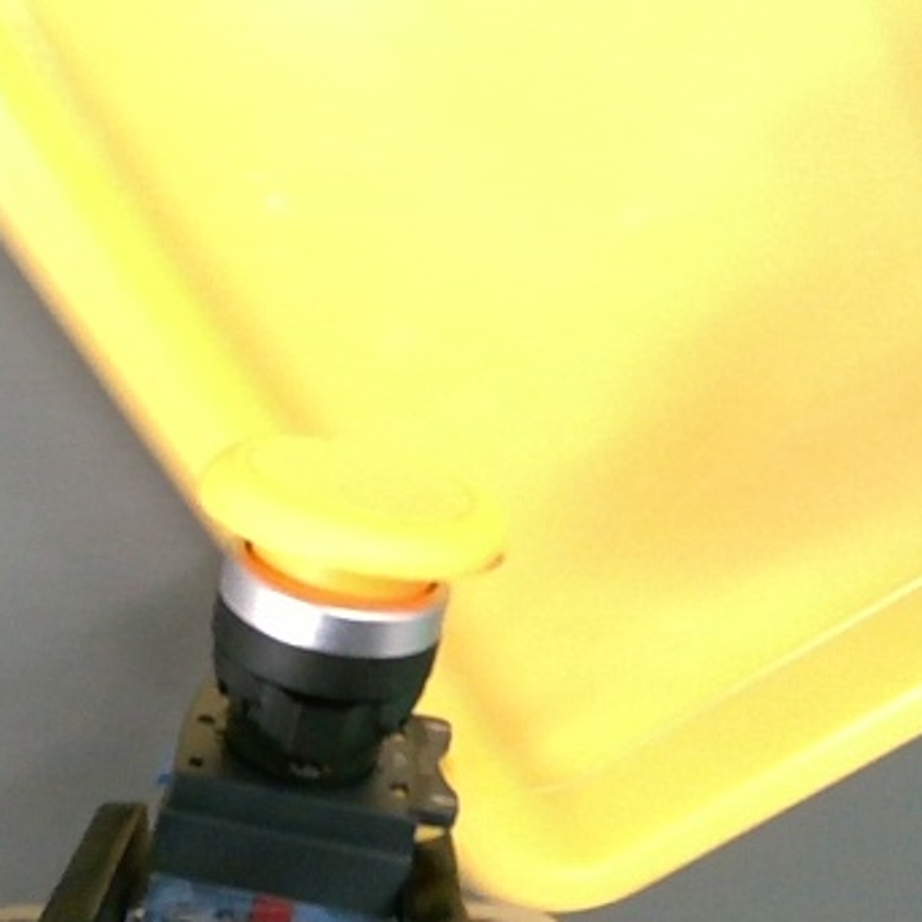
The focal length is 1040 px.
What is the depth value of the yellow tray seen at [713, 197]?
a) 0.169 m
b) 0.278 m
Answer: b
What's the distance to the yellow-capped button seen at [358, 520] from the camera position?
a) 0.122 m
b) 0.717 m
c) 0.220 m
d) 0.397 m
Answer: a
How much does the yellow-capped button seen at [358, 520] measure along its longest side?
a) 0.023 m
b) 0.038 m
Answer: b
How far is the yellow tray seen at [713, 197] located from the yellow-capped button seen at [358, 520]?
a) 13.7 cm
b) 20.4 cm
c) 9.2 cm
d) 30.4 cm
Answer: b
